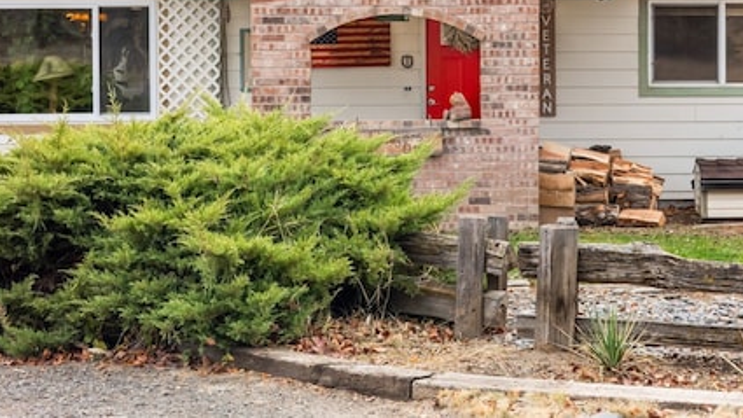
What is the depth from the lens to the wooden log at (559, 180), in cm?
1469.5
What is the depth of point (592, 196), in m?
14.922
